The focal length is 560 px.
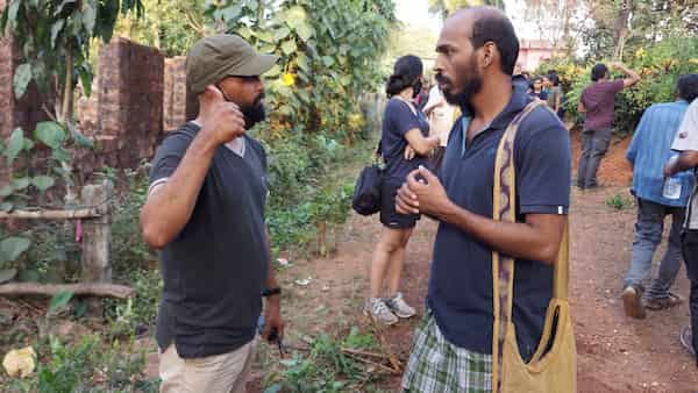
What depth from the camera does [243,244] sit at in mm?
1860

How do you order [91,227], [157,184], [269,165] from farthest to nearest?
[269,165] → [91,227] → [157,184]

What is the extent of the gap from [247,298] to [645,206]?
11.9ft

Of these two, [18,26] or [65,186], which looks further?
[65,186]

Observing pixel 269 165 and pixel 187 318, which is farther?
pixel 269 165

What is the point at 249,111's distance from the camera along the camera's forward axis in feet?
6.57

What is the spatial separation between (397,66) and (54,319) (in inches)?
109

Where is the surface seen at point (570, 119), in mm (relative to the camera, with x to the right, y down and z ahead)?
(4874, -1701, 12305)

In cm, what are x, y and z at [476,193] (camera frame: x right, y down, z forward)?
(39, -1, 170)

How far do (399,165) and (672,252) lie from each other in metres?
2.26

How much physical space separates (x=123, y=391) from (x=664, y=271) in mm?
3938

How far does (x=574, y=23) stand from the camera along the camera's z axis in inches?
691

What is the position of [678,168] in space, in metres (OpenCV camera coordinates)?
(2.04, -0.18, 3.46)

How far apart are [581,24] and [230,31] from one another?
13402mm

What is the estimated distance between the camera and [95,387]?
103 inches

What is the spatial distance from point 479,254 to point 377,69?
11742 millimetres

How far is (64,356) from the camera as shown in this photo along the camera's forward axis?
7.76 ft

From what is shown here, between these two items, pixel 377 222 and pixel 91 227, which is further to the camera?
pixel 377 222

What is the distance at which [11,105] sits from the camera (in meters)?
4.01

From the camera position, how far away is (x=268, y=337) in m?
2.33

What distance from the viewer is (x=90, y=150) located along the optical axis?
5203 millimetres

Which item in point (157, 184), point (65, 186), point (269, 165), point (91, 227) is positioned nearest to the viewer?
point (157, 184)

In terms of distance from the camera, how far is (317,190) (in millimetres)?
7656
